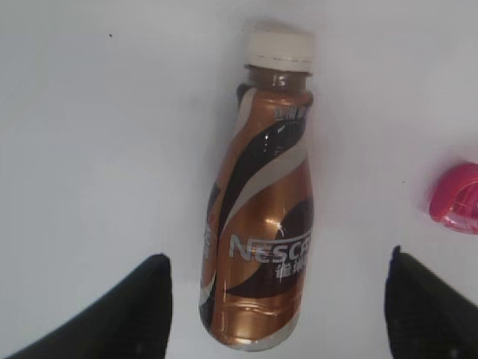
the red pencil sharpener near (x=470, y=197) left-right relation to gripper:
right
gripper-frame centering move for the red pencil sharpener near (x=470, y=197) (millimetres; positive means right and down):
110, 28
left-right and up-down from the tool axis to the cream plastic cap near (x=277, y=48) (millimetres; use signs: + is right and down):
-1, -57
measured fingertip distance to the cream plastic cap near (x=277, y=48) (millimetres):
107
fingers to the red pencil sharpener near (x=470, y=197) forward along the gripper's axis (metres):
0.123
